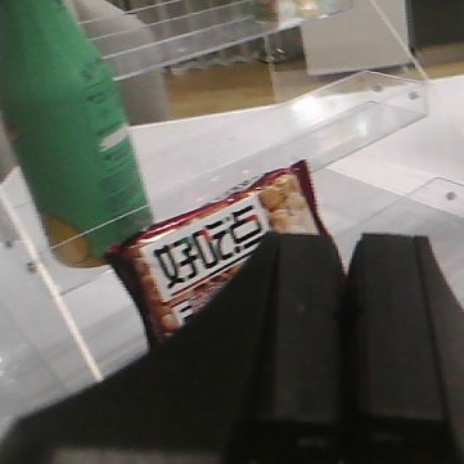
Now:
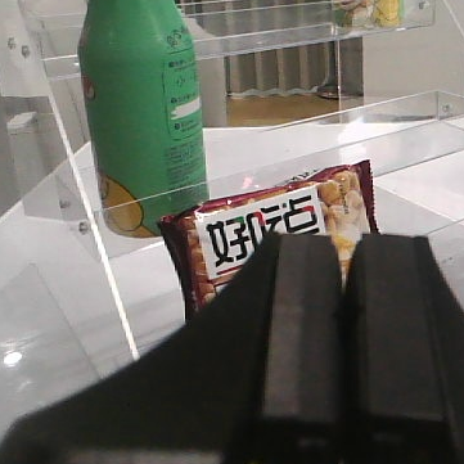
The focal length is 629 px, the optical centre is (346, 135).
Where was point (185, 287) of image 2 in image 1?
[142, 311]
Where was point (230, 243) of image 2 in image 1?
[180, 264]
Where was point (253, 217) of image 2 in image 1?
[199, 236]
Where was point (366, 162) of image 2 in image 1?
[303, 162]
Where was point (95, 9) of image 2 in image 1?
[2, 53]
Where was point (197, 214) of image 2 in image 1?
[142, 241]
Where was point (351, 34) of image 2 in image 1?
[275, 28]
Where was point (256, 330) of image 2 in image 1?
on the gripper
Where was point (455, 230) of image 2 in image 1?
[402, 204]
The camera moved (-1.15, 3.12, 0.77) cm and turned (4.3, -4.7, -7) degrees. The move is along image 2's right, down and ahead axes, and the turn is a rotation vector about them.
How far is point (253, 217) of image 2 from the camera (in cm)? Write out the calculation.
In image 1: (199, 236)
Lens distortion: small
Without the rotation = (199, 236) rotated by (-4.3, 4.7, 7) degrees = (237, 267)
Parallax in y = 267 - 217 = 50 px
Pixels from centre = 267 - 135 = 132 px
Depth = (focal length * move down - pixels from centre * move ahead) / parallax = (629 * 3.12 - 132 * 0.77) / 50 = (1962.48 - 101.64) / 50 = 1860.84 / 50 = 37.2 cm
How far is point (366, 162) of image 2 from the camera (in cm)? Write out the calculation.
In image 1: (303, 162)
Lens distortion: small
Without the rotation = (303, 162) rotated by (-4.3, 4.7, 7) degrees = (349, 207)
Parallax in y = 207 - 162 = 45 px
Pixels from centre = 207 - 135 = 72 px
Depth = (focal length * move down - pixels from centre * move ahead) / parallax = (629 * 3.12 - 72 * 0.77) / 45 = (1962.48 - 55.44) / 45 = 1907.04 / 45 = 42.4 cm
